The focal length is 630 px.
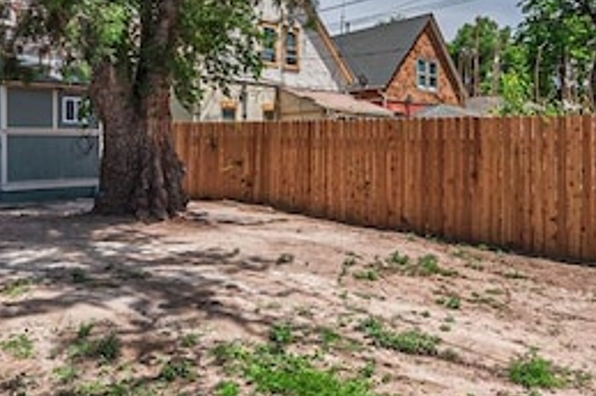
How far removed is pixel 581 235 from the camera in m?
7.37

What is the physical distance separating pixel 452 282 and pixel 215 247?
2.88 meters

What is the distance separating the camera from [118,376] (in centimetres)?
357

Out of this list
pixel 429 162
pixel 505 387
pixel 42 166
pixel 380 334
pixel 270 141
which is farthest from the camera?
pixel 42 166

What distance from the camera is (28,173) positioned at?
1486 centimetres

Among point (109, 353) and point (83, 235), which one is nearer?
point (109, 353)

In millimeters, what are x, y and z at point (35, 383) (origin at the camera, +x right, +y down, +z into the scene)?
(-1443, 1007, 3463)

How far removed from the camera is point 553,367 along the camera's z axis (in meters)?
3.88

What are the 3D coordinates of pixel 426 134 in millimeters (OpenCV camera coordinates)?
(1841, -932, 9073)

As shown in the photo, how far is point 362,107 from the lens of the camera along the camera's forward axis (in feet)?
69.0

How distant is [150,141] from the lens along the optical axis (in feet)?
32.8

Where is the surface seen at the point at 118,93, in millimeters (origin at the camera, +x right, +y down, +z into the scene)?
(-2818, -1655, 9663)

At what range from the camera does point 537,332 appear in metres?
4.61

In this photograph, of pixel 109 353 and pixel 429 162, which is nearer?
pixel 109 353

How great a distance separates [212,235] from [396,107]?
61.2 ft

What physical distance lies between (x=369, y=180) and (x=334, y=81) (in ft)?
44.4

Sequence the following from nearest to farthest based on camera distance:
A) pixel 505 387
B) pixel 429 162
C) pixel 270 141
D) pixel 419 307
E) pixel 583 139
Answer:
pixel 505 387 → pixel 419 307 → pixel 583 139 → pixel 429 162 → pixel 270 141

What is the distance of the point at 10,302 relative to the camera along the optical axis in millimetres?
5003

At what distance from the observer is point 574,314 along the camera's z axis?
5126 millimetres

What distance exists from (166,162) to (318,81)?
12787 mm

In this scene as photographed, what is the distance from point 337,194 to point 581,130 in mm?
4279

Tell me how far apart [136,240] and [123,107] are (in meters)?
2.70
